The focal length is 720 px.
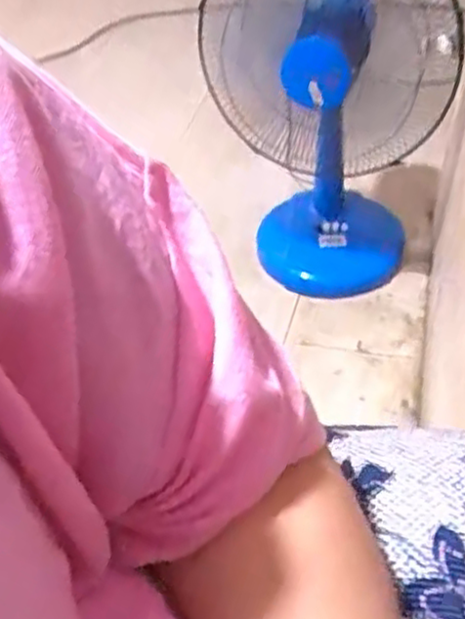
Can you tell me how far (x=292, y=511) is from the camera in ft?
0.881

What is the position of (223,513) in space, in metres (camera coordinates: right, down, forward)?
(-0.003, 0.076, 0.266)

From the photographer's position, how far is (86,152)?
0.753 feet

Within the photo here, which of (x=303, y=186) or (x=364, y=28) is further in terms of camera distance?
(x=303, y=186)

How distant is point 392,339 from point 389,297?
12.0 centimetres

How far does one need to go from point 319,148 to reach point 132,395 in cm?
112.8

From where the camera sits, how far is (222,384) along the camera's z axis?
0.253 metres

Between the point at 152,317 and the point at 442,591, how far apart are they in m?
0.185

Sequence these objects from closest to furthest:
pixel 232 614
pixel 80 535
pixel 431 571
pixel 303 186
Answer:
pixel 80 535 → pixel 232 614 → pixel 431 571 → pixel 303 186

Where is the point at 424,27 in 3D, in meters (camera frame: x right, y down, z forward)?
(0.299, -0.436, 1.134)

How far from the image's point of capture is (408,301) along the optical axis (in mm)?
1294

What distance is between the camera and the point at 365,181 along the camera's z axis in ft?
5.078

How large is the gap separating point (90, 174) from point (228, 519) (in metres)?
0.133

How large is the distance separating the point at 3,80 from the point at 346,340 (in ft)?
3.516

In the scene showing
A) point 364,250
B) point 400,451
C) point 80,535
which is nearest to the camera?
point 80,535

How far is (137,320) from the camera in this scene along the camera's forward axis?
0.235 meters

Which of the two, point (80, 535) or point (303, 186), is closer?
point (80, 535)

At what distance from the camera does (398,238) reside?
1.310 m

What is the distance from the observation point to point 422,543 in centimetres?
32.2

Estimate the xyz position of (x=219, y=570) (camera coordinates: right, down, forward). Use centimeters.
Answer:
(-0.5, 9.7, 26.5)

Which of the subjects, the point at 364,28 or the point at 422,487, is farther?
the point at 364,28

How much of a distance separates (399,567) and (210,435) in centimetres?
12.7

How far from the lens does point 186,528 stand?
267mm
